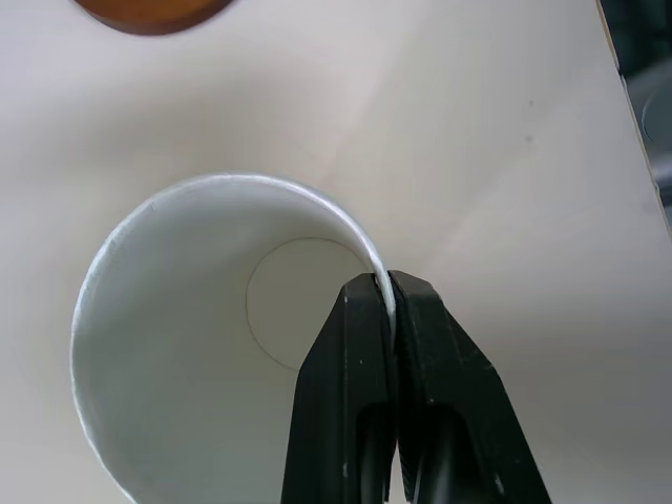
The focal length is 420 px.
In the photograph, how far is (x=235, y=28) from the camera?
0.602 ft

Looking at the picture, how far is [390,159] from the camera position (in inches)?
6.97

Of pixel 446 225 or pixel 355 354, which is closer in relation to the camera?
pixel 355 354

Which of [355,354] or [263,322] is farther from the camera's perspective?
[263,322]

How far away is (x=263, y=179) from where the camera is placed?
0.08 m

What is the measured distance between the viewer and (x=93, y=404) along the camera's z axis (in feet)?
0.26

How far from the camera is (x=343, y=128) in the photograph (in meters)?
0.18

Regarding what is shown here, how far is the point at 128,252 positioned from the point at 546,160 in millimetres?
160

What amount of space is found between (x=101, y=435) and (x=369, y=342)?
0.179ft

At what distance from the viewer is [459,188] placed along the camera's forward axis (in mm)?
174

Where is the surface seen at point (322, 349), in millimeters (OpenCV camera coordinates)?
(-2, 16, 68)

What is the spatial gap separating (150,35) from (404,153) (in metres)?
0.13

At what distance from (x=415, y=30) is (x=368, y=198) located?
75 millimetres

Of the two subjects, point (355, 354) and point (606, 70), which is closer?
point (355, 354)

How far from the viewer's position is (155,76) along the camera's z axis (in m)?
0.19

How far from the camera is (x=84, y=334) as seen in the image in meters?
0.08

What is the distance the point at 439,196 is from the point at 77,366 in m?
0.14

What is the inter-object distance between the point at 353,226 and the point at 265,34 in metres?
0.14

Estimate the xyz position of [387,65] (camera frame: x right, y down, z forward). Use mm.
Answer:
(22, -81, 177)

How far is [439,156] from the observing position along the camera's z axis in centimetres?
17.5

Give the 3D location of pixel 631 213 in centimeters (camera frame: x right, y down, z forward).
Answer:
(12.0, -1.6, 16.6)
